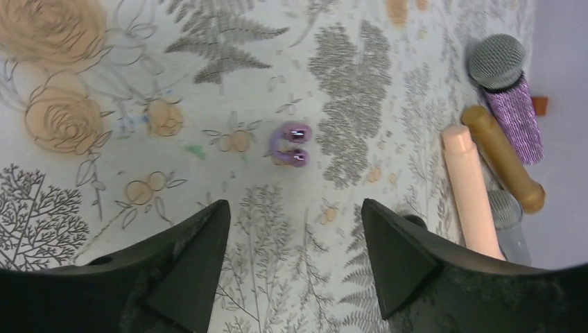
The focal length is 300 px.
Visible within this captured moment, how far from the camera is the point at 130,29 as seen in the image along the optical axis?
137 millimetres

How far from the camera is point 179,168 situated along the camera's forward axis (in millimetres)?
158

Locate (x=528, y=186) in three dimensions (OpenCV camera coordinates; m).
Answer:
(0.313, 0.022, 0.401)

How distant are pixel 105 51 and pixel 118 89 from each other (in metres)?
0.02

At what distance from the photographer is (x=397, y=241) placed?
9.9 cm

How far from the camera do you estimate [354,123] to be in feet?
0.77

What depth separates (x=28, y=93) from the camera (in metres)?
0.12

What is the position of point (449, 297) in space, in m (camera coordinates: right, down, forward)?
(0.034, 0.028, 0.065)

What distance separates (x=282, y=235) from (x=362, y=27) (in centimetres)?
16.8

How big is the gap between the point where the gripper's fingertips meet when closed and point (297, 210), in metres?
0.06

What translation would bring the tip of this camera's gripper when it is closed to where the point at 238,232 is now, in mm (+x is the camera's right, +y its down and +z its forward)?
(-35, 20, 34)

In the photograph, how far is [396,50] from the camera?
0.26 metres

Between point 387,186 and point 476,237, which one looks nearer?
point 387,186

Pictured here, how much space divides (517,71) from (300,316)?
32.5 cm

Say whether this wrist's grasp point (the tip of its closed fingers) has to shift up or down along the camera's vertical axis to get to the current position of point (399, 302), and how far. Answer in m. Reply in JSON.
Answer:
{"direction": "down", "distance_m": 0.025}

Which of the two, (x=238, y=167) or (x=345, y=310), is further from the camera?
(x=345, y=310)

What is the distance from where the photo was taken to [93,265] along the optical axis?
71 mm

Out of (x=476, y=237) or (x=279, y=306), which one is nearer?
(x=279, y=306)

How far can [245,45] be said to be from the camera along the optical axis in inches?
6.79

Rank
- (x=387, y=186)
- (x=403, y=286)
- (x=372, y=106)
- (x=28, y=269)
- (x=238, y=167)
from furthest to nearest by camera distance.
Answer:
(x=387, y=186), (x=372, y=106), (x=238, y=167), (x=28, y=269), (x=403, y=286)

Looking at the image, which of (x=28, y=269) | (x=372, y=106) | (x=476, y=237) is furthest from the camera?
(x=476, y=237)

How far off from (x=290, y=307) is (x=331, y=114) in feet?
0.47

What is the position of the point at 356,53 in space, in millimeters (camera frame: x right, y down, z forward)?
(45, -88, 228)

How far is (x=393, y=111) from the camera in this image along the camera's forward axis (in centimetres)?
26.4

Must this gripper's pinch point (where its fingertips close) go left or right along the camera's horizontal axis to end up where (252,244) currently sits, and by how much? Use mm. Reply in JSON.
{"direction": "left", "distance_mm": 28}

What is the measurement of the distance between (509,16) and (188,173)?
46.1 cm

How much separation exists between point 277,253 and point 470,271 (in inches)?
6.11
